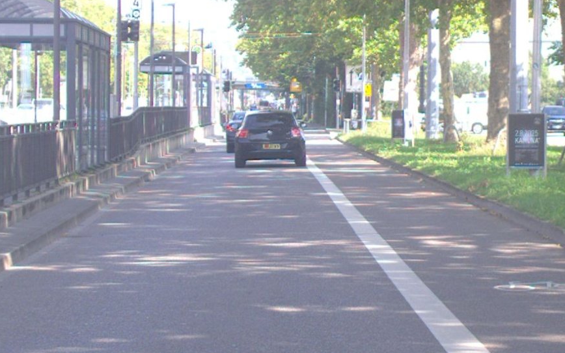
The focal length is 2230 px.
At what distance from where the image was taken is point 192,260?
71.3 feet

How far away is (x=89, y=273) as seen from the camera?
20.0 meters

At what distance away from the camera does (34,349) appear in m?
14.1

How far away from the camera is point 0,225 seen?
75.0 feet

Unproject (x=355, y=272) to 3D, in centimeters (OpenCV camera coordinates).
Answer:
(64, 84, 1965)

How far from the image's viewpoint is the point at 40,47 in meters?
36.2

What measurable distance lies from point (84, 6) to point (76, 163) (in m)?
5.77

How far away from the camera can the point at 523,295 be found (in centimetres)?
1725

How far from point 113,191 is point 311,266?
15.4 metres

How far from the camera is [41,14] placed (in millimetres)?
41712

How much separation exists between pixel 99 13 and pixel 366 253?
18640 millimetres

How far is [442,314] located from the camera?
15889 millimetres

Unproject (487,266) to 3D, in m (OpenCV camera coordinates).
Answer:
(1.86, 0.81, 20.22)

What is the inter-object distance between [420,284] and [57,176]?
12581mm

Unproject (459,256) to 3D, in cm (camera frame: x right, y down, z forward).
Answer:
(171, 77, 2150)

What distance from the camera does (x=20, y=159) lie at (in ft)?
84.9
